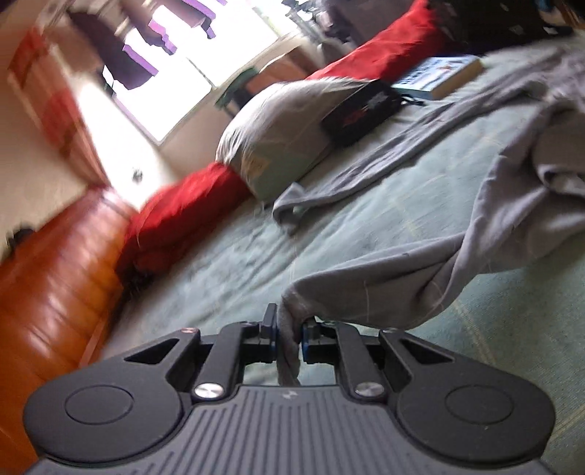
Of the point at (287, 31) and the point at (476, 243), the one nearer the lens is the point at (476, 243).
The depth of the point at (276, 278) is 37.7 centimetres.
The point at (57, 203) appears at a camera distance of 99.2 centimetres.
